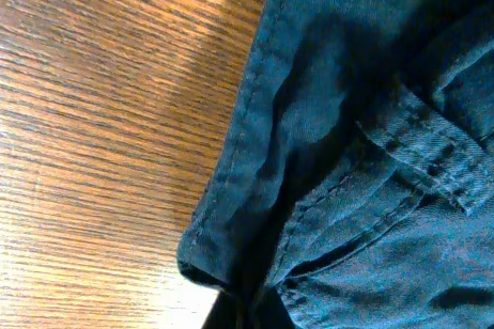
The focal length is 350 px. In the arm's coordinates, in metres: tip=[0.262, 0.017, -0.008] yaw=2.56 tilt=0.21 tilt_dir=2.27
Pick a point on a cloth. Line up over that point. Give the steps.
Cloth: at (387, 237)
Spot straight below the gripper: (246, 286)
Error right in the picture ~ 0.038 m
Error up in the picture ~ 0.014 m
Picture right, in the arm's axes = (cos(yaw), sin(yaw)) = (cos(2.56), sin(2.56)) = (-0.836, 0.549)
Picture up, in the arm's axes = (-sin(yaw), cos(yaw)) = (-0.549, -0.836)
Move = error right * picture right + error up * picture up = 0.038 * (-0.836, 0.549) + 0.014 * (-0.549, -0.836) = (-0.039, 0.009) m
Target = tip + move = (0.262, 0.017) + (-0.039, 0.009) = (0.223, 0.026) m
Distance to move = sqrt((-0.039)**2 + 0.009**2) = 0.040 m
Lined up before moving (within 0.02 m)? 0.040 >= 0.02, so no
